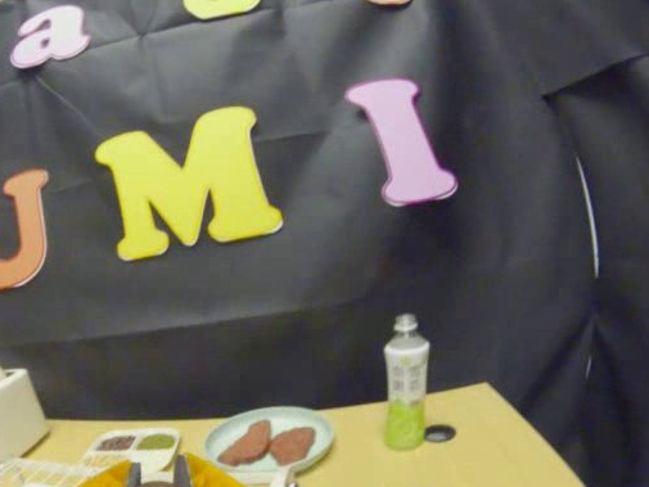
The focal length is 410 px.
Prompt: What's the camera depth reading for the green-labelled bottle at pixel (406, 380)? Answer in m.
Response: About 0.521 m.

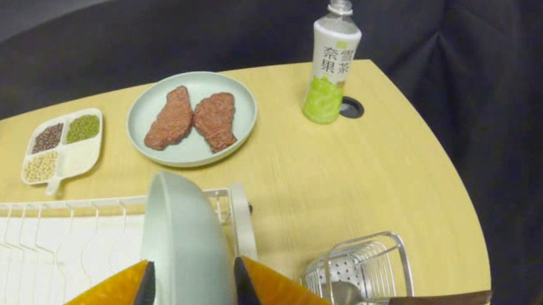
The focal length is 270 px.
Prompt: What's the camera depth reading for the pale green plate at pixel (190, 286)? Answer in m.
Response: About 0.093 m.

